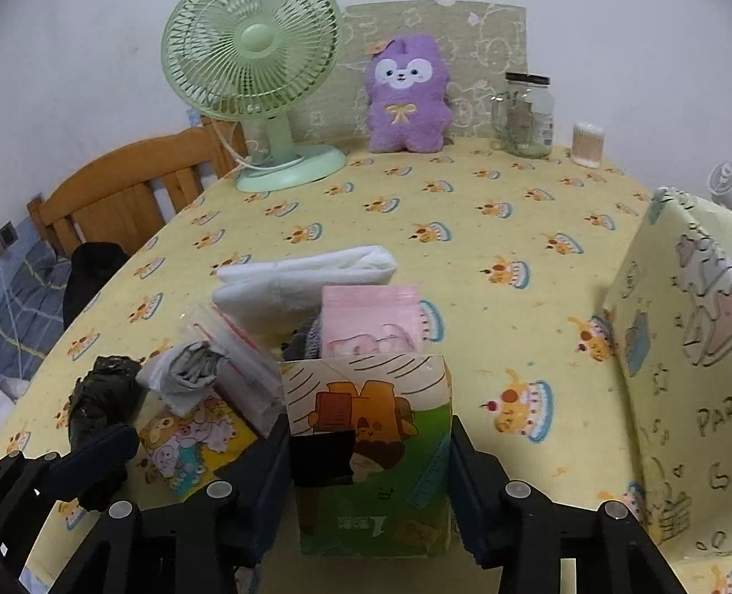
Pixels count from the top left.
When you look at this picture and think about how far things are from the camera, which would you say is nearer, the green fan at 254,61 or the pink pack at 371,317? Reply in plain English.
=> The pink pack is closer to the camera.
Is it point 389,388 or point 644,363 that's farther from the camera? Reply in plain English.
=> Probably point 644,363.
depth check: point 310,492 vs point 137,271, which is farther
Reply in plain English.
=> Point 137,271, it's more distant.
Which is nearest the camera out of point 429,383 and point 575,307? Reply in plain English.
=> point 429,383
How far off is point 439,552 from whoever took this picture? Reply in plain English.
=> Close to 90 mm.
